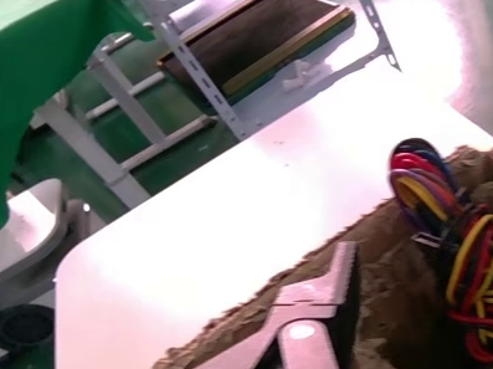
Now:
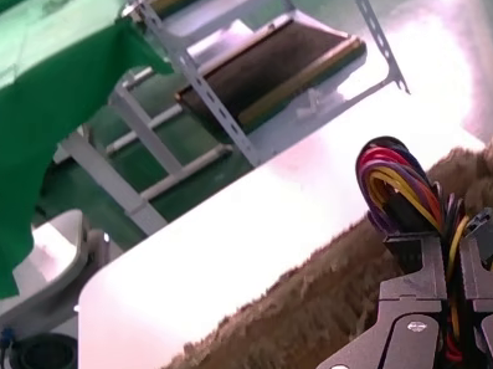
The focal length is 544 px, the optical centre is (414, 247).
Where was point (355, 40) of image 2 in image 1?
[344, 9]
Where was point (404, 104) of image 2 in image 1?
[394, 81]
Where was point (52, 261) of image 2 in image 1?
[31, 231]
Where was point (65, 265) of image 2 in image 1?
[43, 235]
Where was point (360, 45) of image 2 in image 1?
[349, 15]
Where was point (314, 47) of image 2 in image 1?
[302, 16]
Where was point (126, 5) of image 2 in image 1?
out of view
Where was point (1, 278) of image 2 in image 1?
out of view
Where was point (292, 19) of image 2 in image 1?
out of view
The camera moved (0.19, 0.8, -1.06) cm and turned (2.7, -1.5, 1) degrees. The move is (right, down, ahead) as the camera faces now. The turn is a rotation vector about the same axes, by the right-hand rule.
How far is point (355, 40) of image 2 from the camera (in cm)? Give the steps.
In image 1: (344, 9)
Lens distortion: small
With the camera's turn undone = (344, 9) rotated by (-2.7, 1.5, -1) degrees = (356, 41)
Shift in x = 356 - 355 = 1 px, too small to triangulate
Estimated depth ≈ 170.8 cm
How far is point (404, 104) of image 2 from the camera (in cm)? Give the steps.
In image 1: (394, 81)
Lens distortion: small
With the camera's turn undone = (394, 81) rotated by (-2.7, 1.5, -1) degrees = (406, 109)
Shift in y = 109 - 104 = 5 px, too small to triangulate
Estimated depth ≈ 84.3 cm
